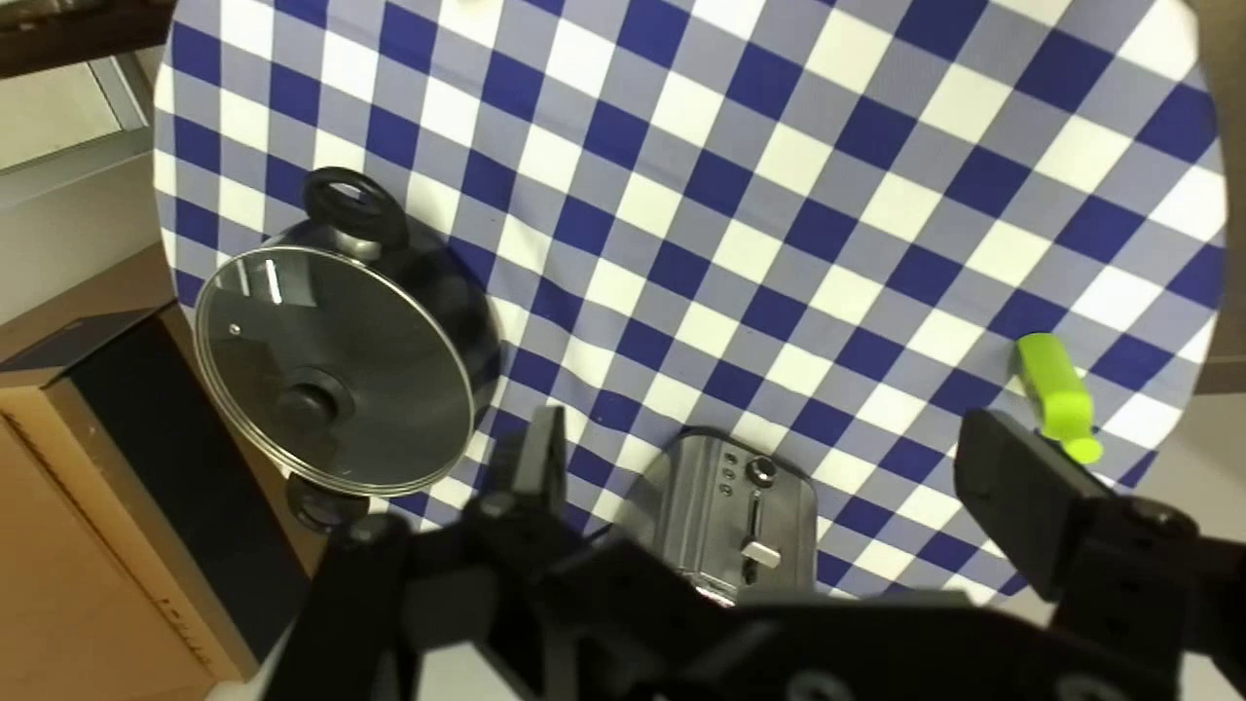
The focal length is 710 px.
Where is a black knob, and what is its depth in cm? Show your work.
Location: (305, 402)
Edge pixels: (282, 391), (331, 422)
Size in the image = √((331 − 282)² + (422 − 391)²) = 58 px
Actual size ≈ 4.3 cm
Distance = focal length × actual size ÷ size in the image = 710 × 4.3 ÷ 58 = 52.6 cm
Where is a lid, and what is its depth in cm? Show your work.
Location: (335, 373)
Edge pixels: (221, 268), (444, 471)
Size in the image = √((444 − 221)² + (471 − 268)²) = 302 px
Actual size ≈ 23.7 cm
Distance = focal length × actual size ÷ size in the image = 710 × 23.7 ÷ 302 = 55.7 cm
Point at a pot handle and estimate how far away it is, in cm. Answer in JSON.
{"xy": [365, 217], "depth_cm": 51.5}
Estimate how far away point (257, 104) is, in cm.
59.4
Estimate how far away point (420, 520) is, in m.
0.81
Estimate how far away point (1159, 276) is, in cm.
50.8
